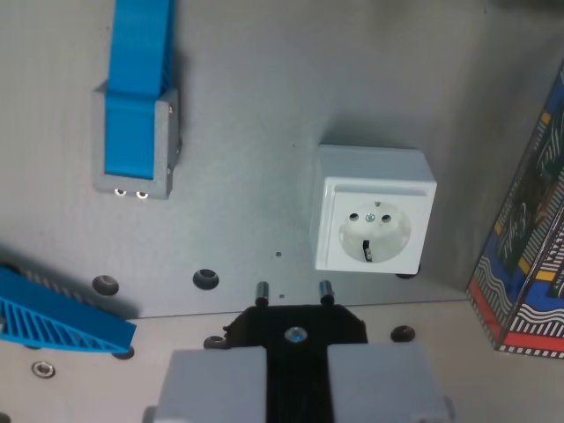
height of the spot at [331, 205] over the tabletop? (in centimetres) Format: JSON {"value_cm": 5}
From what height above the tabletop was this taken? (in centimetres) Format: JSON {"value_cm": 30}
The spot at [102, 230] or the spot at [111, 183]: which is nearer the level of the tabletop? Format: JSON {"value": "spot at [102, 230]"}
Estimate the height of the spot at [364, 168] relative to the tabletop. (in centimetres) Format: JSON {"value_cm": 3}
